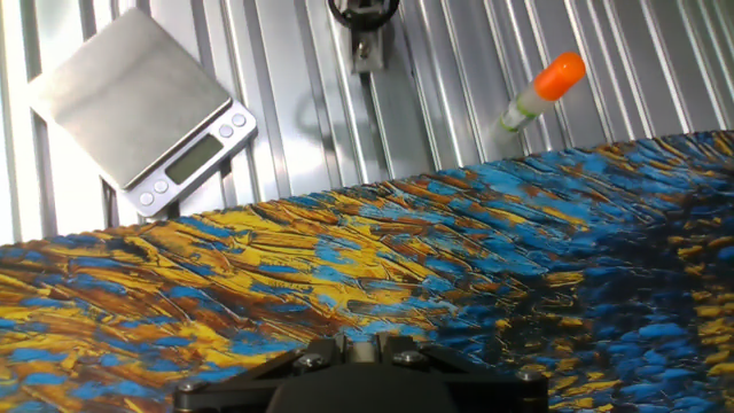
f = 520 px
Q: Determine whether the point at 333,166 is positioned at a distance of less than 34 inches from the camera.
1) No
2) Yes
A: 2
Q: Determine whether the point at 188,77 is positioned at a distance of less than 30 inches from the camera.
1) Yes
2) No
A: 1
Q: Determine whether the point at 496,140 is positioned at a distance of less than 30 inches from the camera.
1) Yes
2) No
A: 1
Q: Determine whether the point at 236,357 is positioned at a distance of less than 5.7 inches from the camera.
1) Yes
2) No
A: 2
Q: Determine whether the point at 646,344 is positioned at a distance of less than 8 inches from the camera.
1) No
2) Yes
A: 1
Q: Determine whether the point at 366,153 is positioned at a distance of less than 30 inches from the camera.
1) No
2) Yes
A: 2
